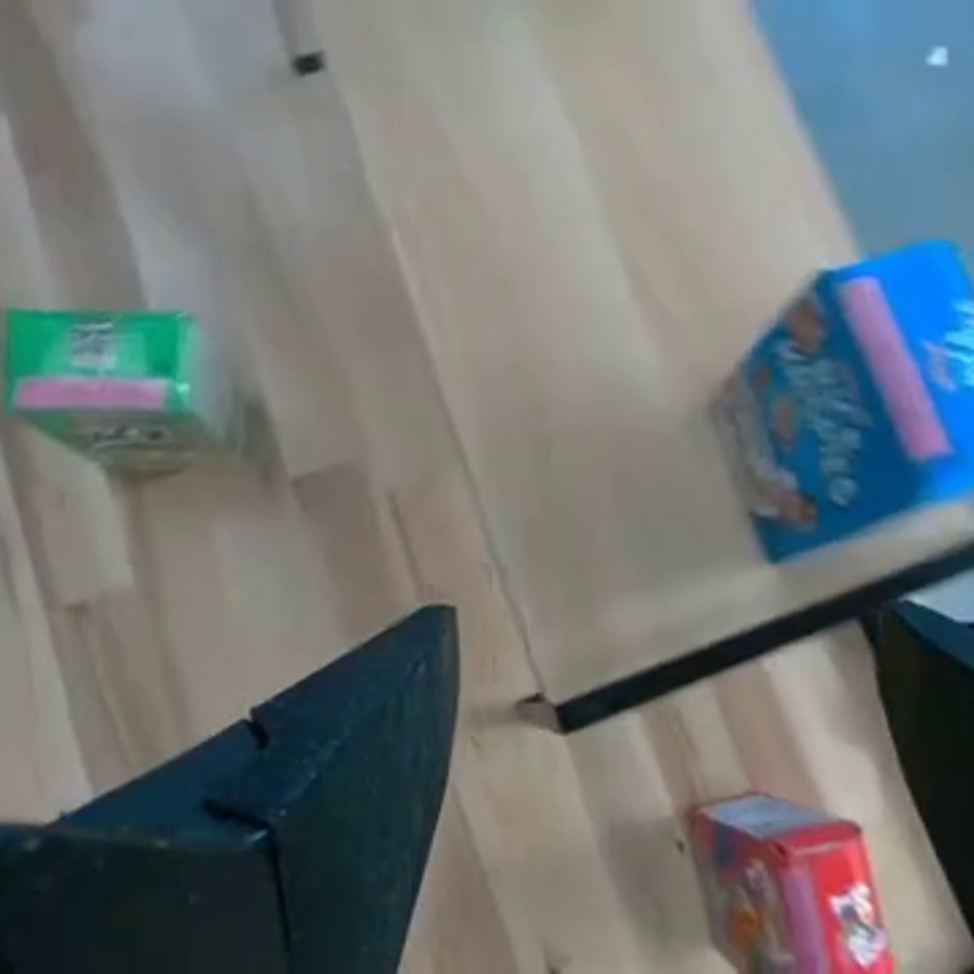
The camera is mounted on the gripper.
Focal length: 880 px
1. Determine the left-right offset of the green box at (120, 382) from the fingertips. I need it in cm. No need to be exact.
left: 20 cm
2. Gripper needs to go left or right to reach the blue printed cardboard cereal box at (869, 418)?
right
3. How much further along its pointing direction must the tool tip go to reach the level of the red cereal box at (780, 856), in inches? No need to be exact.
7 in
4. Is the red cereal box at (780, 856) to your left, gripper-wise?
nope
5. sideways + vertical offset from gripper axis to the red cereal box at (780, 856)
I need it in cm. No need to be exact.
right: 7 cm; down: 21 cm
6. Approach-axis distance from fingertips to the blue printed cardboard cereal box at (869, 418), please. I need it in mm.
138 mm
